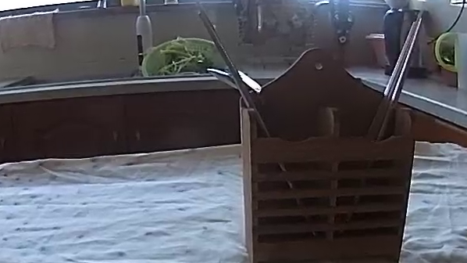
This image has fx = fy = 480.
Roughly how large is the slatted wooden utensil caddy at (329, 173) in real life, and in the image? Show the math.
Actual size ≈ 18.8 cm
Endpoints: (324, 53), (333, 260)
Size in the image = √((333 − 324)² + (260 − 53)²) = 207 px
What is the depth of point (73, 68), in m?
1.873
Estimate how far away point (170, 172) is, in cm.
67.1
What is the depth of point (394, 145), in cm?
37.7
